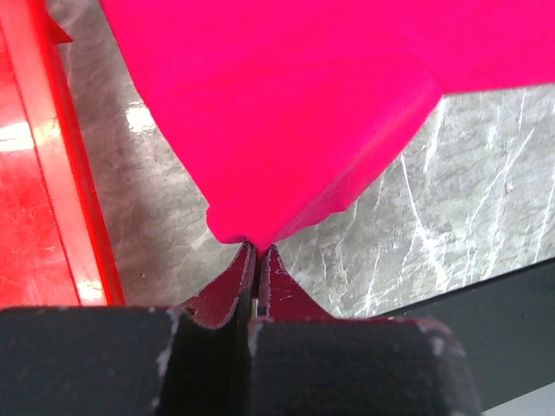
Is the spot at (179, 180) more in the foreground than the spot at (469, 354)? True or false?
True
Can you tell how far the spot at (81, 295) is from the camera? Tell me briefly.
Depth: 148 mm.
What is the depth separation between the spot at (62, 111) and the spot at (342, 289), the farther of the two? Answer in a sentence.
Depth difference is 120 mm.
